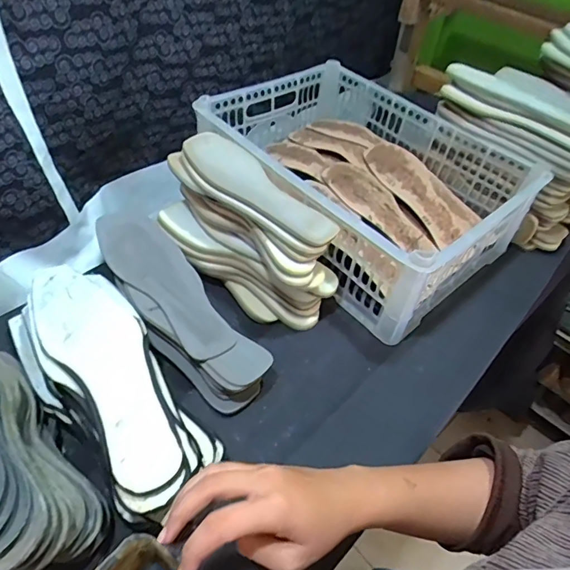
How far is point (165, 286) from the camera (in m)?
0.520
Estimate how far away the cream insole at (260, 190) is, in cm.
53.9
